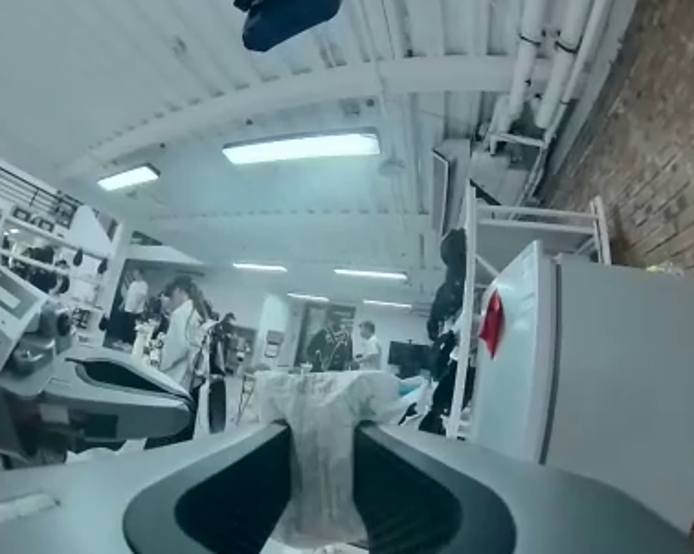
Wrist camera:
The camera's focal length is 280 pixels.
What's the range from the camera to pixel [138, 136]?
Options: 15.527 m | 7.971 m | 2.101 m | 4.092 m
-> 2.101 m
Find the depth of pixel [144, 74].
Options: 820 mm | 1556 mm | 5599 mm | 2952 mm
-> 1556 mm
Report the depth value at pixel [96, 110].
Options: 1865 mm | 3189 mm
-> 1865 mm
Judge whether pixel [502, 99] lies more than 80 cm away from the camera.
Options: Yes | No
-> Yes
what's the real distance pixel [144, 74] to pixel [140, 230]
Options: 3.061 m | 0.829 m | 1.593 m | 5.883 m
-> 3.061 m
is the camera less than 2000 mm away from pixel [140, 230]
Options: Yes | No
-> No
